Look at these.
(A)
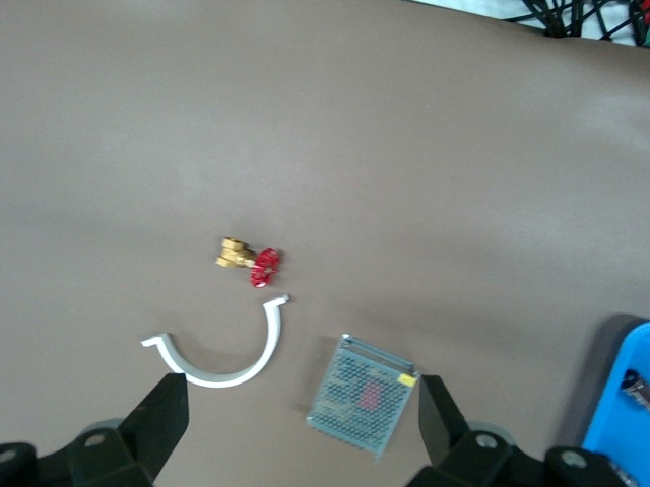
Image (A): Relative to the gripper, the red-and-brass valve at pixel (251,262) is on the left.
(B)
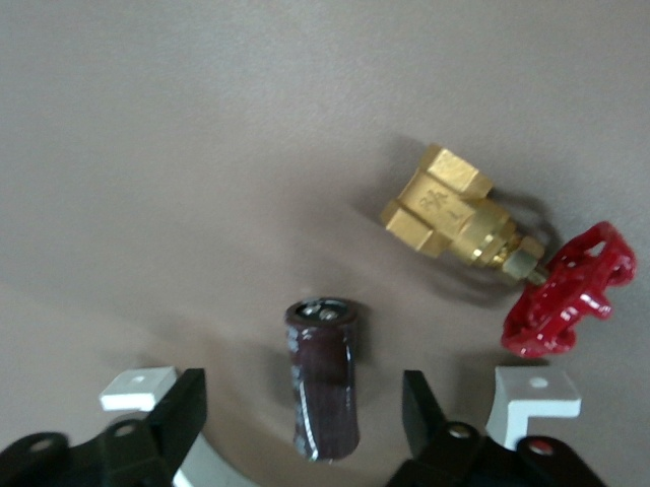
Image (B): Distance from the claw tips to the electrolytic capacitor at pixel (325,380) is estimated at 2 cm.
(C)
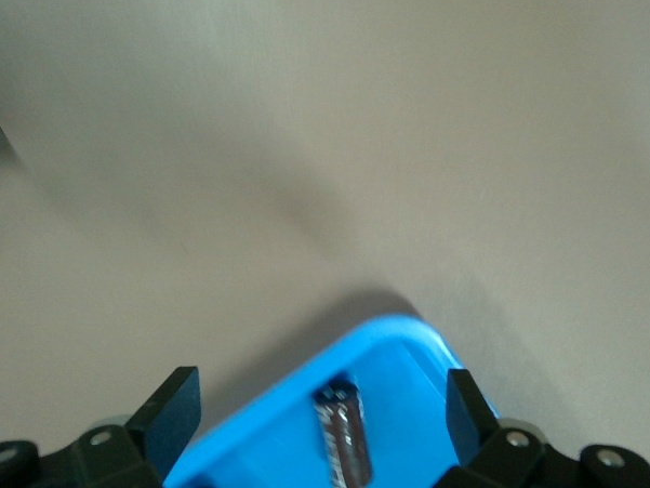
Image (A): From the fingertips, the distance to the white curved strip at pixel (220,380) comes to 39 cm.
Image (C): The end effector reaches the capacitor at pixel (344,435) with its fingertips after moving 1 cm right, 7 cm down and 9 cm forward.
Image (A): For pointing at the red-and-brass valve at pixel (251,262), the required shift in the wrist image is up.
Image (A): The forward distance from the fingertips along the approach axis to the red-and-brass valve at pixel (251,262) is 32 cm.
